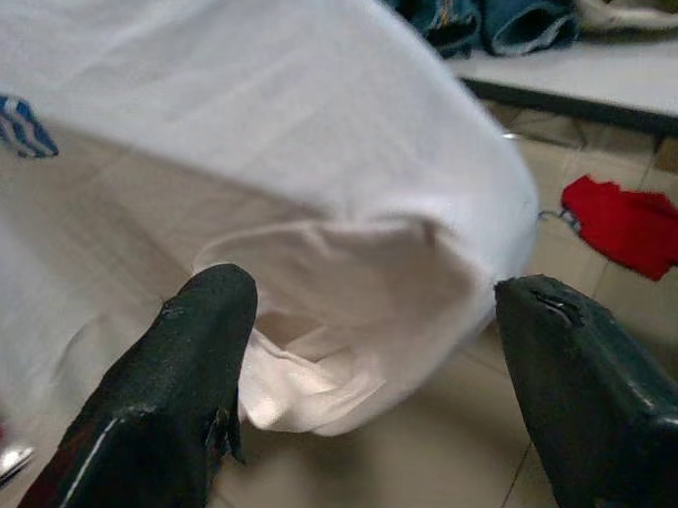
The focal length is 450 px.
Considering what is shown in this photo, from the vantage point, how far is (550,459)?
0.262ft

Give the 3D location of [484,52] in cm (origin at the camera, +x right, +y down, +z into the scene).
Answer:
(16.0, -22.1, 49.4)

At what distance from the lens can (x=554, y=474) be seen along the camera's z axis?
80mm

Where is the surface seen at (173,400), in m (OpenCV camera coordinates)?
(-0.022, 0.020, 0.060)

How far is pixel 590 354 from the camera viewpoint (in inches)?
2.62

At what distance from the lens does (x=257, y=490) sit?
846 millimetres

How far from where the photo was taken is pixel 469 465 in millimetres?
855

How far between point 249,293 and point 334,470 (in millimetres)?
867

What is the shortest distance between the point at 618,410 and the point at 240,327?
64 millimetres

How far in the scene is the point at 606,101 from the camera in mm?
398

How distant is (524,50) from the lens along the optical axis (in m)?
0.485

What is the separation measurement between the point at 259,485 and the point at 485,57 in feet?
2.660

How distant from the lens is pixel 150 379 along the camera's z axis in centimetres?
6.1

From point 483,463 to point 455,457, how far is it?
5.2 cm

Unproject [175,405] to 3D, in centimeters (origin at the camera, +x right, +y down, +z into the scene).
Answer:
(-2.2, 2.0, 6.0)

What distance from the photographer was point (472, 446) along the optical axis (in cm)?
87.4
